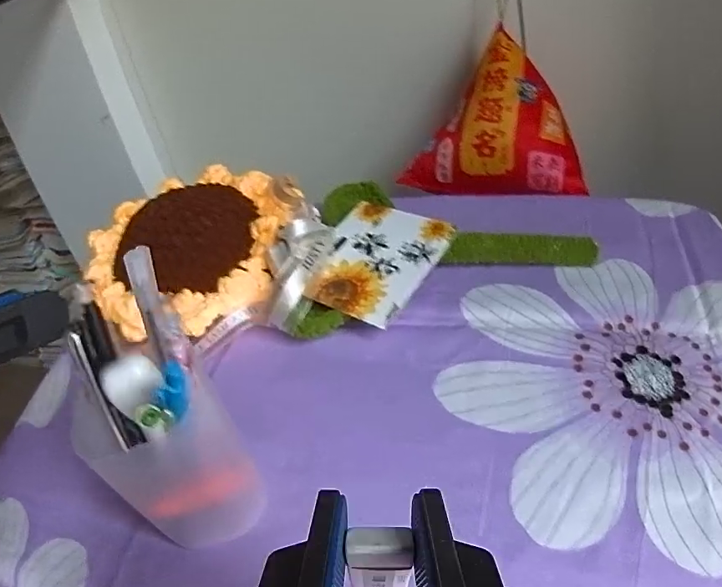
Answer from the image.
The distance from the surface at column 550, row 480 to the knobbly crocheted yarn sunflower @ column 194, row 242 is 29.9 centimeters.
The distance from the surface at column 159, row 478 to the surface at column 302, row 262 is 18.0 centimeters.
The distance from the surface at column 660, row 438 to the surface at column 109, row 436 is 29.6 centimeters.
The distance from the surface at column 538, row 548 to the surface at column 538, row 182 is 35.8 centimeters.
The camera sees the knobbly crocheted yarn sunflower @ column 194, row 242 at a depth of 38.3 centimeters.
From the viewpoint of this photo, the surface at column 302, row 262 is 34.8 centimeters away.
